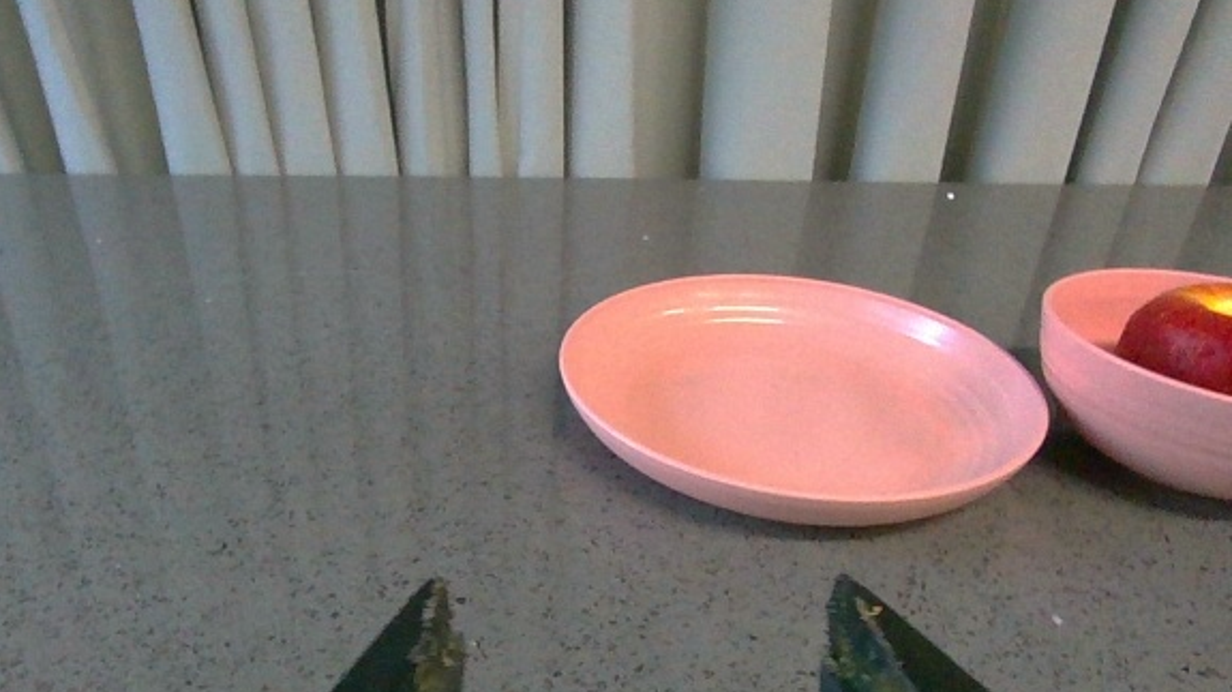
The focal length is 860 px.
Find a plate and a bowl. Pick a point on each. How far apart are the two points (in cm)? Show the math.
Plate: at (804, 397), depth ≈ 38.2 cm
Bowl: at (1143, 414), depth ≈ 29.7 cm
Gap in the image plane ≈ 9.4 cm
Depth gap = 38.2 − 29.7 = 8.5 cm
Distance = √(gap in the image plane² + depth gap²) = √(9.4² + 8.5²) = 12.7 cm
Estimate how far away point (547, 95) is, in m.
0.687
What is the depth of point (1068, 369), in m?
0.325
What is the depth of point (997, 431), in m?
0.336
